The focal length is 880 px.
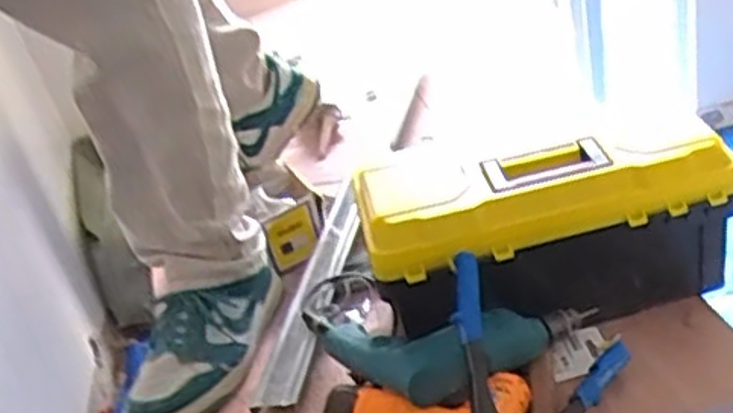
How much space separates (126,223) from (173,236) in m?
0.052

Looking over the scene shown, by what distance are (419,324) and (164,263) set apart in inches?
12.09

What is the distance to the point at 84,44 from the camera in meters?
0.869

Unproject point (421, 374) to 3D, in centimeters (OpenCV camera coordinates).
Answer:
(5.2, 16.0, 83.4)

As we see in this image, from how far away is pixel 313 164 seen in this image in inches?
57.39

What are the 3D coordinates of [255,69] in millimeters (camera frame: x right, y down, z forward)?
(-139, -181, 1294)

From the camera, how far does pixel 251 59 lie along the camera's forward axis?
1.281 m

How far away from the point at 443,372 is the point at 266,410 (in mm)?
206

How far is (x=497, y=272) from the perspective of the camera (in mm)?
880

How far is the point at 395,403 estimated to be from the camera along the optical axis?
86.2cm

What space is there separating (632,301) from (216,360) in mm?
462

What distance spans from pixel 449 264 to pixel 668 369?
0.254 m

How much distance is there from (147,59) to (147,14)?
0.135 ft

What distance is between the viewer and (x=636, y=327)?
92.9 centimetres

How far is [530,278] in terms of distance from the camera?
2.945 ft

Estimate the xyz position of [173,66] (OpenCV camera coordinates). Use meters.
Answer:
(-0.174, -0.129, 0.927)

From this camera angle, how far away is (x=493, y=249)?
0.876 meters

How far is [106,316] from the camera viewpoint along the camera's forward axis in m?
2.351
